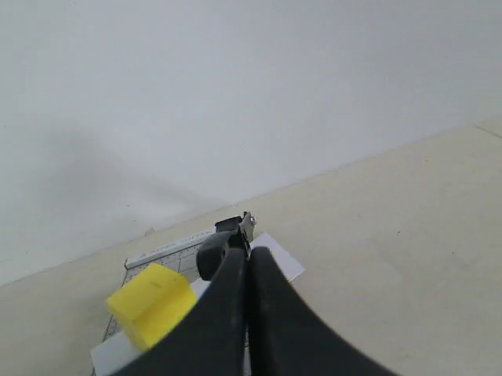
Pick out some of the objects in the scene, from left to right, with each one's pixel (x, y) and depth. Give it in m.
white paper sheet: [118, 351]; 0.398 m
yellow cube: [147, 307]; 0.347 m
black plastic part: [229, 234]; 0.272 m

